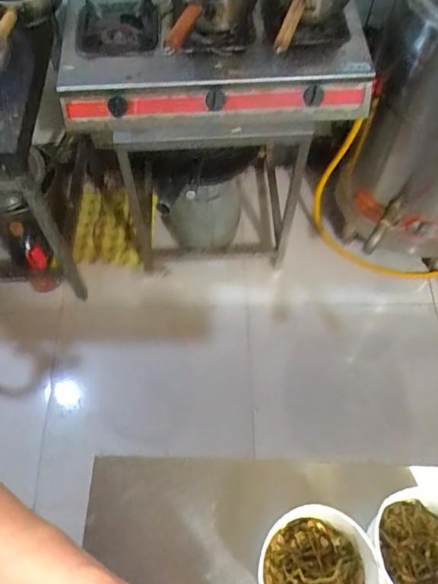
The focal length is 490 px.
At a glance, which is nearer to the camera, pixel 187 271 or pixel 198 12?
pixel 198 12

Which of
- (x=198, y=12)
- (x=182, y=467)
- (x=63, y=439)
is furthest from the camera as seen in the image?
(x=63, y=439)

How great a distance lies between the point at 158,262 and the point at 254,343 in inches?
16.51

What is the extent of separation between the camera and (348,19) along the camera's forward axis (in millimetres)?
1162

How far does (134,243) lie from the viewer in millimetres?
1697

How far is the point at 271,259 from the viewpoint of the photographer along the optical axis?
65.97 inches

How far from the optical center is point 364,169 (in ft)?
4.859

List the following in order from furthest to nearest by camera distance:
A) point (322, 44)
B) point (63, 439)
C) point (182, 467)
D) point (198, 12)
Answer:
1. point (63, 439)
2. point (322, 44)
3. point (198, 12)
4. point (182, 467)

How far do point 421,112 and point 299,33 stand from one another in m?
0.377

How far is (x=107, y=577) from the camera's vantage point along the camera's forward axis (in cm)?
34.6

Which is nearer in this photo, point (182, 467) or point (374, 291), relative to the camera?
point (182, 467)

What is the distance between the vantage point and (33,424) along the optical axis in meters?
1.461

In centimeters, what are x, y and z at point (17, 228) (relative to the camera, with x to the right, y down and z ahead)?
(-56.8, -17.8, 137.9)

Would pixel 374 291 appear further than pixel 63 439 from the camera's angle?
Yes

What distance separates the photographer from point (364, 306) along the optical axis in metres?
1.633

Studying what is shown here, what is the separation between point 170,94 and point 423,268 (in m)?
1.010

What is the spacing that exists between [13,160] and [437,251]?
1.206 m

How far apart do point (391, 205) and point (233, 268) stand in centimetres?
54.8

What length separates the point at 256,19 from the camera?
1192 mm

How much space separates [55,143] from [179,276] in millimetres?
591

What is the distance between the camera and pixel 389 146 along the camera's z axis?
1.381m

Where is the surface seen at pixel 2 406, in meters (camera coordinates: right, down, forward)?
(-0.653, 0.345, 1.465)

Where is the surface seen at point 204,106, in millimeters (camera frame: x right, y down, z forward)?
(-32, -418, 1121)
